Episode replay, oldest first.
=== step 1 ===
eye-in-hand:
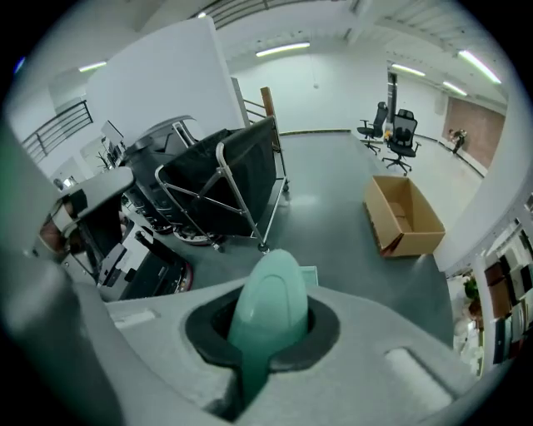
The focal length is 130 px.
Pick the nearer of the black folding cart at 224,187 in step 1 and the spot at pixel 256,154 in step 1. black folding cart at 224,187 in step 1
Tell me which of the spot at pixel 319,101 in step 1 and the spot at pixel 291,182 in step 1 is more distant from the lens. spot at pixel 319,101 in step 1
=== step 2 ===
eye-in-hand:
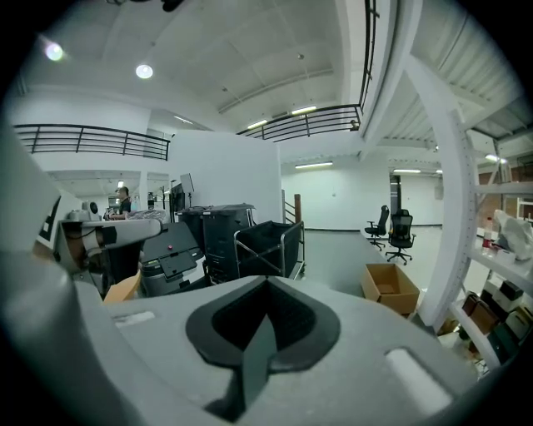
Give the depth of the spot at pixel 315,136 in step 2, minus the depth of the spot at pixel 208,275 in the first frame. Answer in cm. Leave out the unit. 195.6
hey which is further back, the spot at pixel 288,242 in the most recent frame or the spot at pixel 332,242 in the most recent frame spot at pixel 332,242 in the most recent frame
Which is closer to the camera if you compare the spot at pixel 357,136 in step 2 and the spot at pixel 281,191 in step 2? spot at pixel 281,191 in step 2
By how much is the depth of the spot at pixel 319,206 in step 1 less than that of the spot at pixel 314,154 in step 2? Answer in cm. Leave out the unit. 197.4
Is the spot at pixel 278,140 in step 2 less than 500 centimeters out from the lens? Yes
